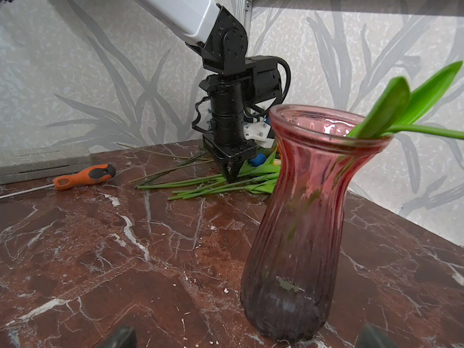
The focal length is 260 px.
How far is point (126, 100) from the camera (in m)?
0.694
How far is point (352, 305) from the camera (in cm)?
33.3
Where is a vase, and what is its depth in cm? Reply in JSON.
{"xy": [288, 279], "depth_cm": 24.0}
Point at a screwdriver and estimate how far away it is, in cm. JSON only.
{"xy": [101, 172], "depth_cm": 49.5}
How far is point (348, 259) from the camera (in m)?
0.408
